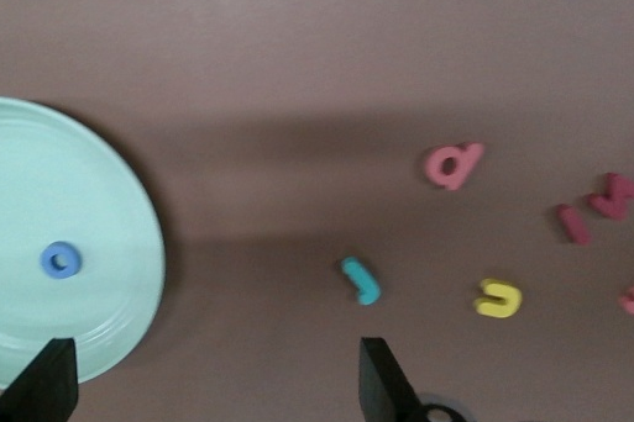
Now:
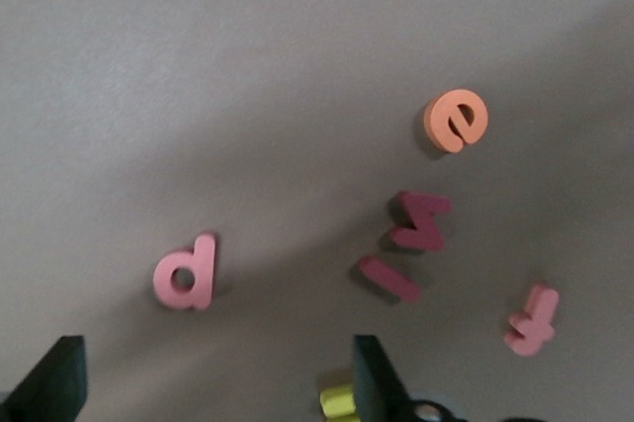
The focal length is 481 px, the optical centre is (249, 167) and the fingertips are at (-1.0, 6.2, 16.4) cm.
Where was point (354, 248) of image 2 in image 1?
[559, 195]
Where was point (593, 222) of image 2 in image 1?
out of view
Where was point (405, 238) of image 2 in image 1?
[598, 204]
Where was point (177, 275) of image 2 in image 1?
[446, 162]
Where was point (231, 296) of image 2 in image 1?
[467, 190]
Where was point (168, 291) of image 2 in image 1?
[435, 169]
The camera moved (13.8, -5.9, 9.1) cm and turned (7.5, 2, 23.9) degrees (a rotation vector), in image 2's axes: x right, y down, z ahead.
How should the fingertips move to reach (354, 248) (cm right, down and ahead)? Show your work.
Match in image 1: (559, 195)
Lens distortion: small
Corrected for the turn = (559, 195) rotated by (-7.5, -2, -23.9) degrees = (534, 133)
Disparity in x = 534 - 354 = 180 px
Pixels from centre = 534 - 249 = 285 px
Depth = (focal length * move right - pixels from centre * move ahead) / disparity = (481 * 13.8 - 285 * 9.1) / 180 = (6637.8 - 2593.5) / 180 = 4044.3 / 180 = 22.5 cm
Right of the camera = (x - centre x) * depth / focal length = (354 - 249) * 22.5 / 481 = 4.9 cm
Down from the camera = (y - centre y) * depth / focal length = (248 - 167) * 22.5 / 481 = 3.8 cm
Offset = (right, down, depth) - fingertips = (4.9, 3.8, 22.5) - (-1.0, 6.2, 16.4) = (5.9, -2.4, 6.1) cm
Between the fingers? no
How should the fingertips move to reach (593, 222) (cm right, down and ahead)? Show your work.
Match in image 1: out of view, so can't triangulate
Depth ~ 22.2 cm
Right of the camera ~ 16.1 cm
Down from the camera ~ 2.6 cm
Offset = (right, down, depth) - fingertips = (16.1, 2.6, 22.2) - (-1.0, 6.2, 16.4) = (17.1, -3.6, 5.8) cm
Between the fingers? no
